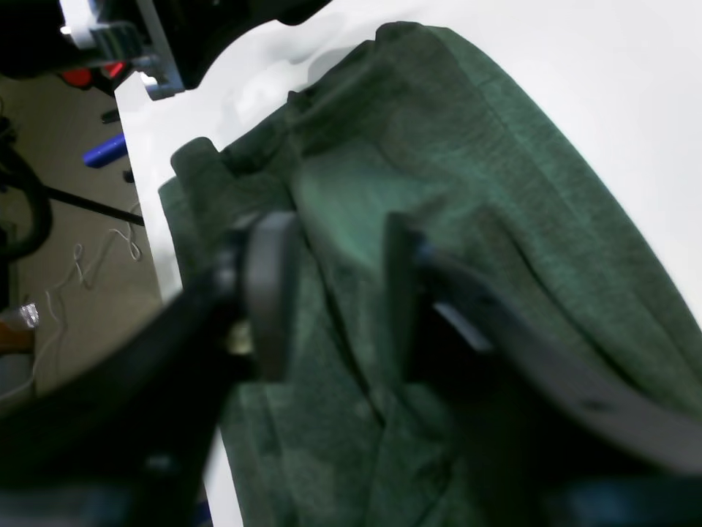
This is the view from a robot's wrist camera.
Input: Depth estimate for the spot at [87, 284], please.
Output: 156.1 cm
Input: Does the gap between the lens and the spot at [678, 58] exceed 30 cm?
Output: no
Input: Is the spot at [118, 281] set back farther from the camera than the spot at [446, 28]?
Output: yes
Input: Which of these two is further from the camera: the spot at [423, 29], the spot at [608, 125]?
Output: the spot at [423, 29]
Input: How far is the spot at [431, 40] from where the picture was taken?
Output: 20.4 cm
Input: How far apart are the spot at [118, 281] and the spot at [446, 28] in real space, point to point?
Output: 156.5 cm
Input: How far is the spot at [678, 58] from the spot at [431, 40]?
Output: 10.7 cm
